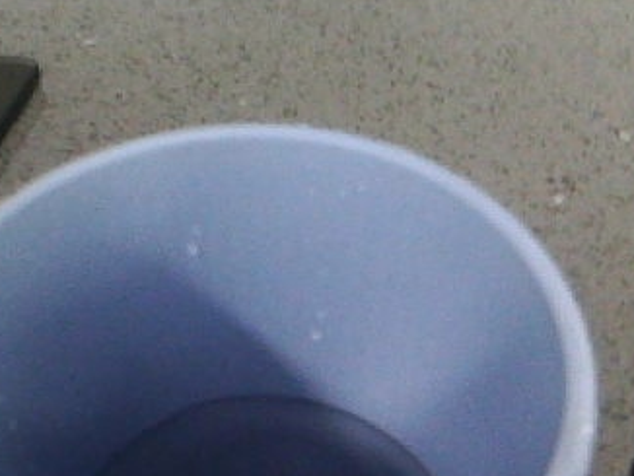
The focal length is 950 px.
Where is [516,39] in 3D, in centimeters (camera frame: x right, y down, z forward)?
(7.3, -7.3, 35.2)

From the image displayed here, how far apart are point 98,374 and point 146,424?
0.016 m

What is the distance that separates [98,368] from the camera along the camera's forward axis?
0.147 metres

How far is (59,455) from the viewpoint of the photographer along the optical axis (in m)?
0.141

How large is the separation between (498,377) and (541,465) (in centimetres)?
2.2

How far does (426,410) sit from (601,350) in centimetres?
11.3

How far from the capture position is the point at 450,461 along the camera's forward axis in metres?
0.145

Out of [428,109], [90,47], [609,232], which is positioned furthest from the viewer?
[90,47]

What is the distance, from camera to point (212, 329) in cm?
15.7

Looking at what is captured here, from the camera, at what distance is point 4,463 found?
12.7cm

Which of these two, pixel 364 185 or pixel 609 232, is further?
pixel 609 232

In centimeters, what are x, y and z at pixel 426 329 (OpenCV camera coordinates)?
(1.6, 1.4, 14.3)

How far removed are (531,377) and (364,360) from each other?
0.040m

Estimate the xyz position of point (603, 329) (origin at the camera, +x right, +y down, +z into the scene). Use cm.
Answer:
(7.5, 2.4, 25.2)

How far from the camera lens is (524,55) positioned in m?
0.345

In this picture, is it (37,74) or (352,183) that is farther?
(37,74)

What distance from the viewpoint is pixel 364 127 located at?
0.316m

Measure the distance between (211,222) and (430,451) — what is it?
50 millimetres

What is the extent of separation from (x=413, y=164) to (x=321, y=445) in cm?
5.3

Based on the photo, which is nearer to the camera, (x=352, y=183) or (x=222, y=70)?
(x=352, y=183)

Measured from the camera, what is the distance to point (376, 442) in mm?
158

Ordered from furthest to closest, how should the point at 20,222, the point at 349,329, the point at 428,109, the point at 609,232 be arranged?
the point at 428,109 > the point at 609,232 > the point at 349,329 > the point at 20,222

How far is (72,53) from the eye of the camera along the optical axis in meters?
0.348
